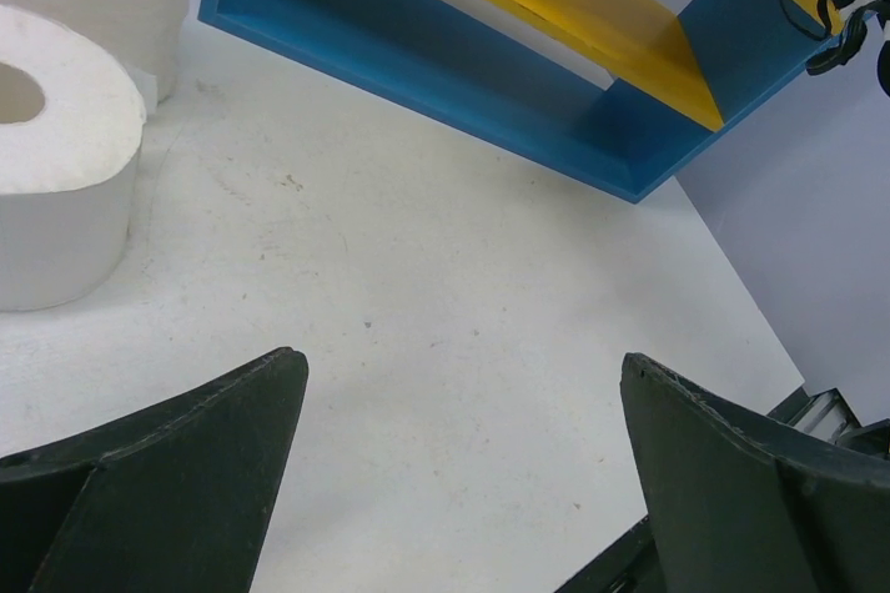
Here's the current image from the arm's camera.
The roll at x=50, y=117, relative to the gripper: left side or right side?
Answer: Left
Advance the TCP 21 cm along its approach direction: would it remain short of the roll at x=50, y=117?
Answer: No
